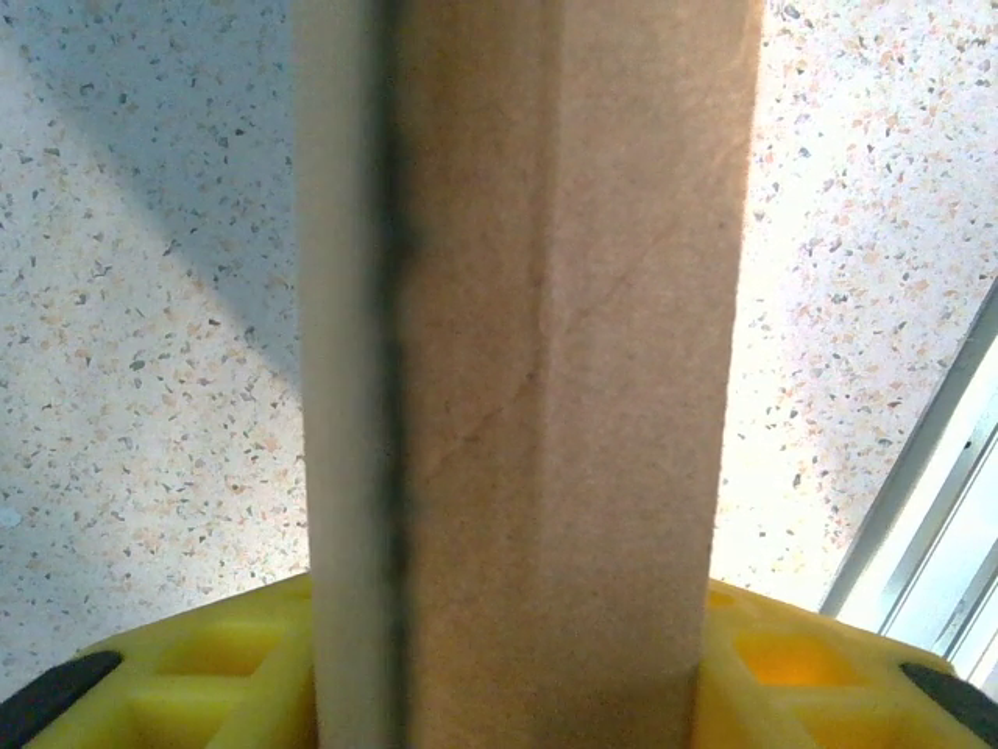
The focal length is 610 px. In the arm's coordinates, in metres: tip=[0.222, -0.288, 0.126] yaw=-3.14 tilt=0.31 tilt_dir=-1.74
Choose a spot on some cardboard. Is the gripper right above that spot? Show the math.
Cardboard: pixel (577, 131)
Going straight down, the gripper lands at: (490, 418)
Offset right in the image: about 0.003 m
Offset up in the image: about 0.061 m
Image right, in the arm's axes = (cos(yaw), sin(yaw)) = (cos(-3.14), sin(-3.14)) = (-1.000, -0.002)
Image up, in the arm's axes = (-sin(yaw), cos(yaw)) = (0.002, -1.000)
Move = offset right * image right + offset up * image up = 0.003 * (-1.000, -0.002) + 0.061 * (0.002, -1.000) = (-0.003, -0.061) m
Target = tip + move = (0.222, -0.288) + (-0.003, -0.061) = (0.219, -0.349) m
Distance to move = sqrt((-0.003)^2 + (-0.061)^2) = 0.061 m
Lined up (within 0.02 m)? 0.061 >= 0.02, so no
